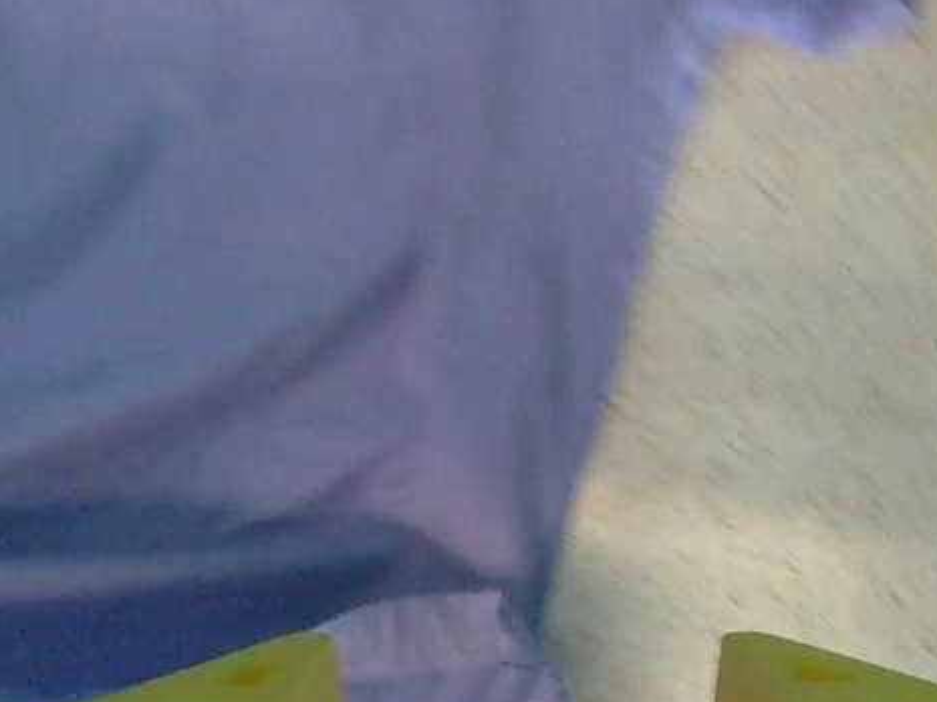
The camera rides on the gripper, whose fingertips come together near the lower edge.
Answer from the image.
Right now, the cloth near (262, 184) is 287 millimeters from the gripper tips.
